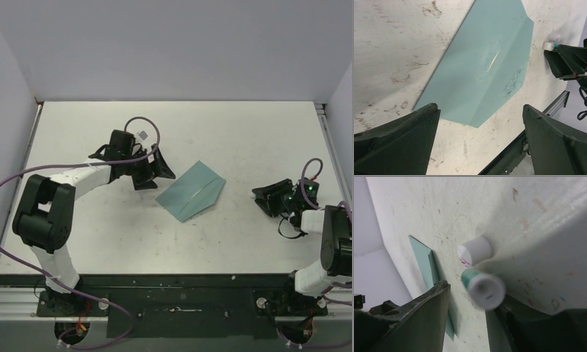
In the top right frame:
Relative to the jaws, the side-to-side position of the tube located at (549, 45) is 155 millimeters to the right.
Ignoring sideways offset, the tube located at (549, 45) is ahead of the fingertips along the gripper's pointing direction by 237 millimeters.
